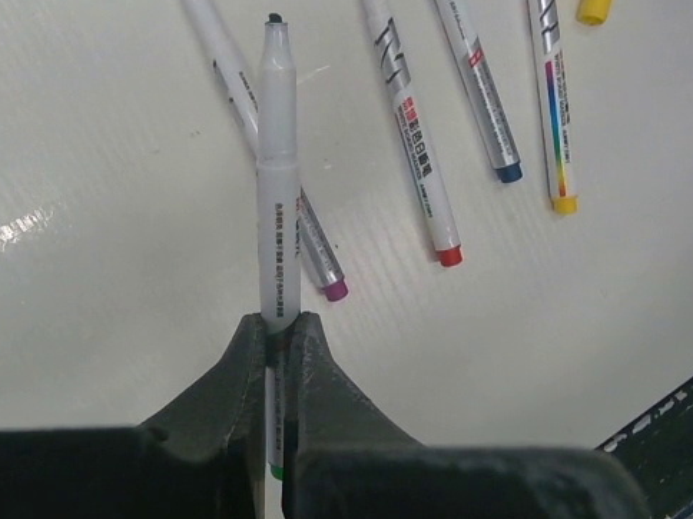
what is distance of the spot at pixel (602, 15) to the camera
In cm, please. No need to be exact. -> Approximately 23 cm.
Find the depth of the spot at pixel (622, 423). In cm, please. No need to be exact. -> Approximately 28 cm.
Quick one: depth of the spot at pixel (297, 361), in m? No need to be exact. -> Approximately 0.11 m.
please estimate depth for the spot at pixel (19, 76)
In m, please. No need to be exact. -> Approximately 0.17 m.
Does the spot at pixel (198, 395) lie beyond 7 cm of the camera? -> Yes.
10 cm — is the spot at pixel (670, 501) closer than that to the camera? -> No.
